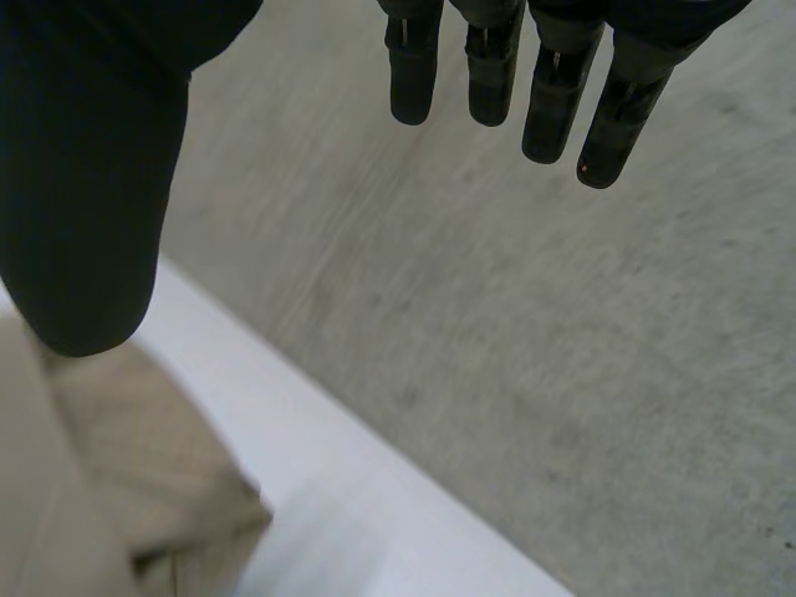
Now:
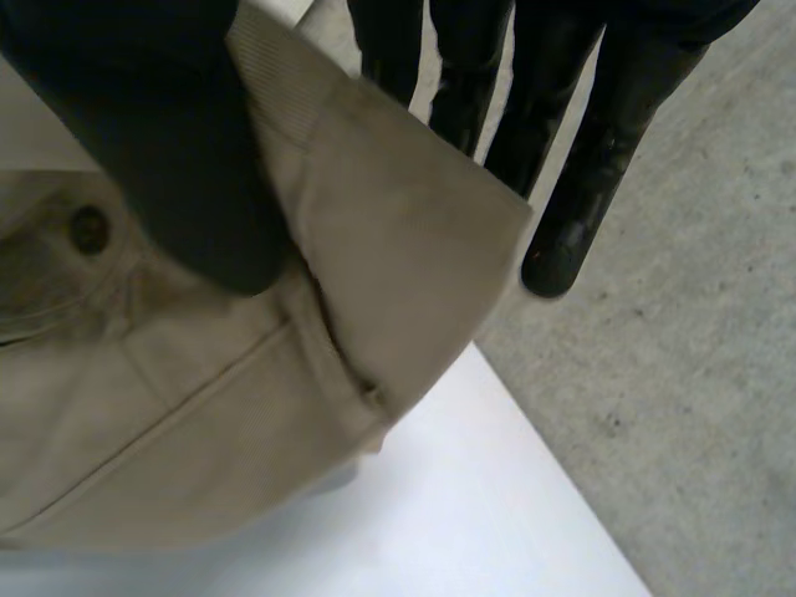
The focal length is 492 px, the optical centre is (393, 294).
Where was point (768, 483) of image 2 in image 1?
[514, 404]
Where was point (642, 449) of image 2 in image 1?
[434, 408]
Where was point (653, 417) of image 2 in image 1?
[435, 382]
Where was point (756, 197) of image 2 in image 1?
[456, 202]
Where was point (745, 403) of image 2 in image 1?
[488, 353]
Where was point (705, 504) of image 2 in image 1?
[483, 433]
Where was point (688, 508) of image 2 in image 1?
[474, 439]
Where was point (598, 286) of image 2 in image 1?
[371, 294]
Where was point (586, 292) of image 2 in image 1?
[364, 301]
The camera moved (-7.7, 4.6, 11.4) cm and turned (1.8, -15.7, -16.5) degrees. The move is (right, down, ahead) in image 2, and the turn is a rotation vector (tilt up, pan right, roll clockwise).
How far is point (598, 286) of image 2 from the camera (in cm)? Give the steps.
Match in image 1: (371, 294)
Lens distortion: small
Corrected for the turn = (371, 294) rotated by (-1.8, 15.7, 16.5) degrees = (505, 323)
Disparity in x = 505 - 598 = -93 px
Pixels from centre = 505 - 393 = 112 px
Depth = (focal length * move right - pixels from centre * move ahead) / disparity = (492 * (-7.7) - 112 * 11.4) / (-93) = (-3788.4 - 1276.8) / (-93) = -5065.2 / (-93) = 54.5 cm
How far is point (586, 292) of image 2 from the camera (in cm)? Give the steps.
Match in image 1: (364, 301)
Lens distortion: small
Corrected for the turn = (364, 301) rotated by (-1.8, 15.7, 16.5) degrees = (496, 328)
Disparity in x = 496 - 586 = -90 px
Pixels from centre = 496 - 393 = 103 px
Depth = (focal length * move right - pixels from centre * move ahead) / disparity = (492 * (-7.7) - 103 * 11.4) / (-90) = (-3788.4 - 1174.2) / (-90) = -4962.6 / (-90) = 55.1 cm
